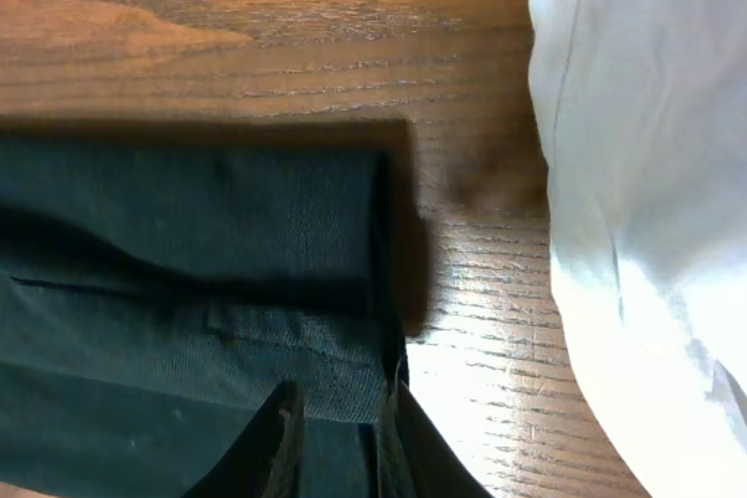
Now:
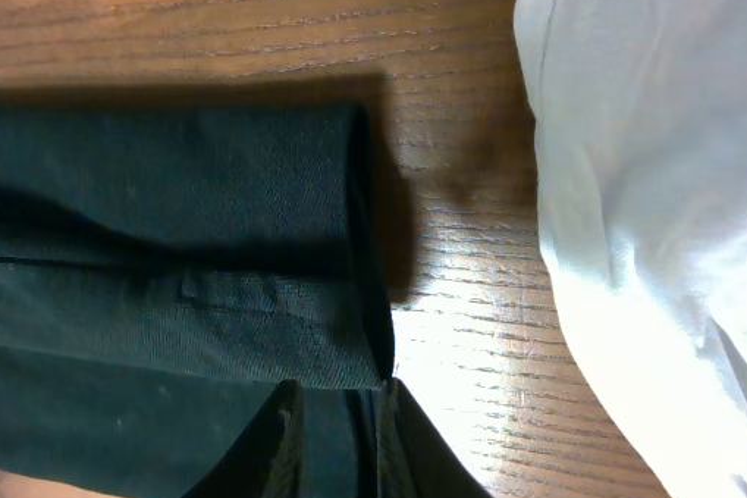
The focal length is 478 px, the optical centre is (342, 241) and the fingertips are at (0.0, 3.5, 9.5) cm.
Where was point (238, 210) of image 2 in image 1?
[263, 247]
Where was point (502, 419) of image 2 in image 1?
[513, 453]
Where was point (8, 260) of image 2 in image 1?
[38, 284]
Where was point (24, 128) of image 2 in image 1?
[58, 159]
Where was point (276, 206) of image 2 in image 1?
[300, 244]
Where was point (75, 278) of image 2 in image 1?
[103, 304]
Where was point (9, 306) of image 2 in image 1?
[36, 327]
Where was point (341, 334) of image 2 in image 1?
[360, 370]
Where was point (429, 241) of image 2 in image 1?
[443, 278]
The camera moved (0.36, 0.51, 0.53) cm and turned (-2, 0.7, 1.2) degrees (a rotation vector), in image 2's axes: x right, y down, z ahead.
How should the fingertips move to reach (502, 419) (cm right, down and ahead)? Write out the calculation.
Match in image 1: (513, 453)
Lens distortion: small
Corrected for the turn = (513, 453) rotated by (2, -0.7, -1.2) degrees = (508, 429)
Parallax in y = 429 − 419 = 10 px
Pixels from centre = 429 − 241 = 188 px
Depth = (focal length × move down − pixels from centre × move ahead) / parallax = (478 × 0.51 − 188 × 0.53) / 10 = (243.78 − 99.64) / 10 = 144.14 / 10 = 14.4 cm
Right of the camera = (x − centre x) × depth / focal length = (502 − 342) × 14.4 / 478 = 4.8 cm
Down from the camera = (y − centre y) × depth / focal length = (419 − 241) × 14.4 / 478 = 5.4 cm
From the fingertips = (right, down, depth) − fingertips = (4.8, 5.4, 14.4) − (0.0, 3.5, 9.5) = (4.8, 1.9, 4.9) cm
Between the fingers? no
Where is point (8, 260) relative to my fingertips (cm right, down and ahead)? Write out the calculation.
Match in image 1: (38, 284)
Lens distortion: small
Corrected for the turn = (38, 284) rotated by (2, -0.7, -1.2) degrees = (31, 274)
Parallax in x = 31 − 8 = 23 px
Pixels from centre = 31 − 342 = -311 px
Depth = (focal length × move right − pixels from centre × move ahead) / parallax = (478 × 0.36 − (-311) × 0.53) / 23 = (172.08 − (-164.83)) / 23 = 336.91 / 23 = 14.6 cm
Right of the camera = (x − centre x) × depth / focal length = (8 − 342) × 14.6 / 478 = -10.2 cm
Down from the camera = (y − centre y) × depth / focal length = (260 − 241) × 14.6 / 478 = 0.6 cm
From the fingertips = (right, down, depth) − fingertips = (-10.2, 0.6, 14.6) − (0.0, 3.5, 9.5) = (-10.2, -2.9, 5.1) cm
Between the fingers? no
